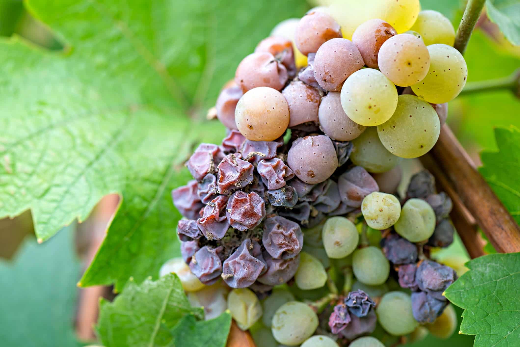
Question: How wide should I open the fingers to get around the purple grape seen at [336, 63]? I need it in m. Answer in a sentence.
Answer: The real-world width of the purple grape seen at [336, 63] is close to 0.013 m.

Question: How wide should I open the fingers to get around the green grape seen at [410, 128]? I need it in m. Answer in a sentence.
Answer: The real-world width of the green grape seen at [410, 128] is close to 0.014 m.

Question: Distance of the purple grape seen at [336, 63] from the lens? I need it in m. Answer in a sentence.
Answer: From where the picture was taken, the purple grape seen at [336, 63] is about 0.145 m away.

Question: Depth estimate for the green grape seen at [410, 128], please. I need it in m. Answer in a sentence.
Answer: Measured from the camera, the green grape seen at [410, 128] is 0.145 m away.

